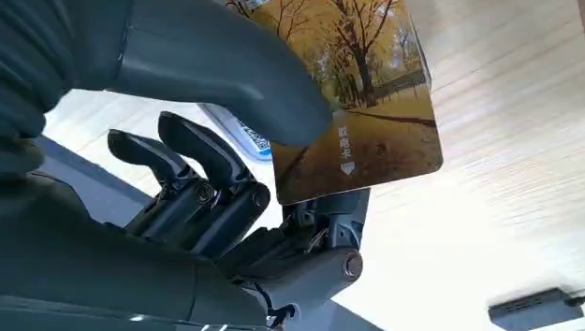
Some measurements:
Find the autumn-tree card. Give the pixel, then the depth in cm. x=348, y=86, 12.7 centimetres
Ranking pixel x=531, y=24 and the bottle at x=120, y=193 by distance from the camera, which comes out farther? Not in frame
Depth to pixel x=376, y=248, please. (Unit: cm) 31.1 centimetres
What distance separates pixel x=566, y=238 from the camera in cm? 29.0 centimetres
